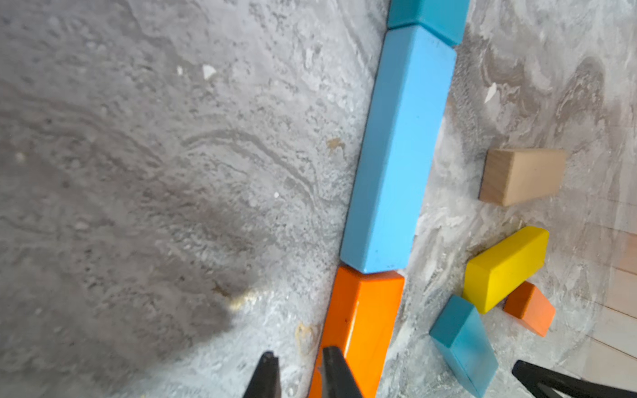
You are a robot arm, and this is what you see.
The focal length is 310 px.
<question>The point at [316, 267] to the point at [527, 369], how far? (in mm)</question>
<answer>Around 191 millimetres.</answer>
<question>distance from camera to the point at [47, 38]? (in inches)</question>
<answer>Approximately 2.3 inches.</answer>
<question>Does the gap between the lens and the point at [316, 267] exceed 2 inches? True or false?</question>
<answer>True.</answer>
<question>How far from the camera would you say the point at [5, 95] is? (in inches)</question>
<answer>2.3 inches or so.</answer>
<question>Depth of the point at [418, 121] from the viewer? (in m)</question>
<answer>Around 0.117 metres.</answer>
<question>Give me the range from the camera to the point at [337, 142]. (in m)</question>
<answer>About 0.114 metres from the camera.</answer>
